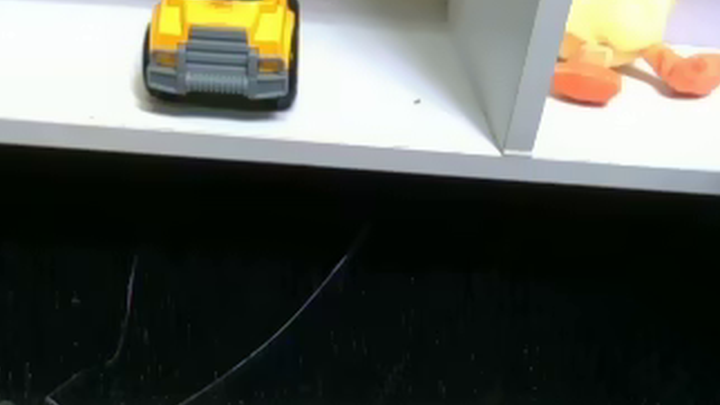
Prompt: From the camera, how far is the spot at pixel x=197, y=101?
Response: 12.2 inches

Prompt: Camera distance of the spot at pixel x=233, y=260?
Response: 14.8 inches

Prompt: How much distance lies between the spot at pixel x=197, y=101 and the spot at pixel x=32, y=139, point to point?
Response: 2.7 inches

